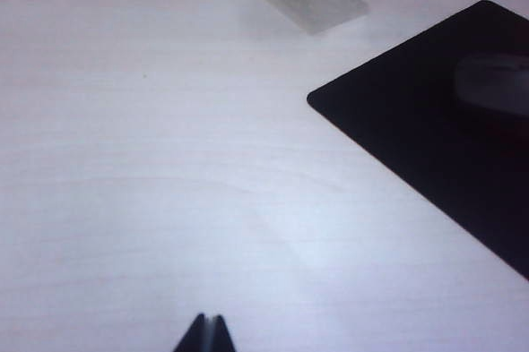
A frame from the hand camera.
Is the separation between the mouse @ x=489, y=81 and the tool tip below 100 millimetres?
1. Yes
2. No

2. No

